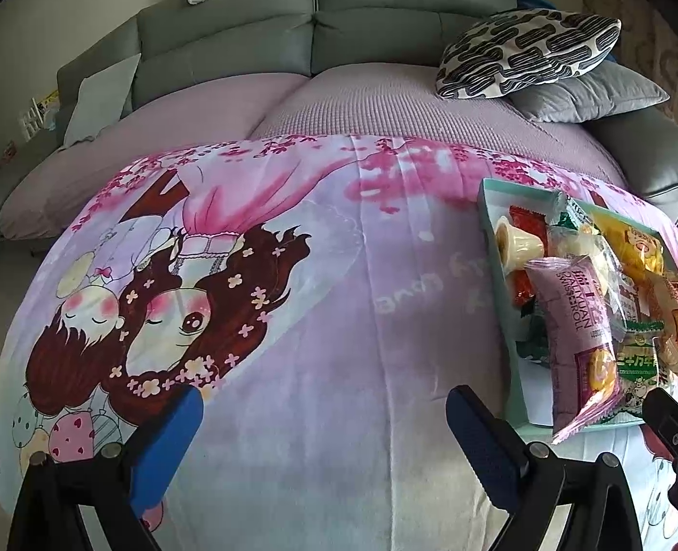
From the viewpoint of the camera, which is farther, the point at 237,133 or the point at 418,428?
the point at 237,133

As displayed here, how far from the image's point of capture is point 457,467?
0.437 ft

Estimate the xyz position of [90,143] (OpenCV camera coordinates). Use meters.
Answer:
(-0.803, -0.468, 0.652)

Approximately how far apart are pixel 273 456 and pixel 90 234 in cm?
35.1

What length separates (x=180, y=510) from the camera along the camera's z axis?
12.0 cm

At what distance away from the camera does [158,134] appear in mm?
527

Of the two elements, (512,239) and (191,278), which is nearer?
(512,239)

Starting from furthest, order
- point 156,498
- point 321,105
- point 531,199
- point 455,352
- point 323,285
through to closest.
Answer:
point 321,105, point 531,199, point 323,285, point 455,352, point 156,498

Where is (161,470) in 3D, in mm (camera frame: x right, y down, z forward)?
(-52, 56, 62)

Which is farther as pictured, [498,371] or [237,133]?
[237,133]

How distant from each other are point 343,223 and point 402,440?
180 mm

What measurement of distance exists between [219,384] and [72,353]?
0.168m

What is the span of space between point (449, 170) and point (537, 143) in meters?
0.219

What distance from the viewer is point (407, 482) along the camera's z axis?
0.131 metres

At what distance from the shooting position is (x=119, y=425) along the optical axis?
0.499 ft

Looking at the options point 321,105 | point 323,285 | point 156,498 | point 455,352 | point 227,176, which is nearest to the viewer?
point 156,498

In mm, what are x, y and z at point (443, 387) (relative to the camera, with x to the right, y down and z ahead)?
(65, 67, 165)

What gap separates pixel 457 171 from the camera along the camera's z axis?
30.2cm

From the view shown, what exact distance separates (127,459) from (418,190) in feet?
0.981

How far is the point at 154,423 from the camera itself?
0.234 feet

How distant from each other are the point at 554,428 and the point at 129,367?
29.1 centimetres

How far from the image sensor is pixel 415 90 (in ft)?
1.516

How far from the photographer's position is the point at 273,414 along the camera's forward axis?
16.2 centimetres
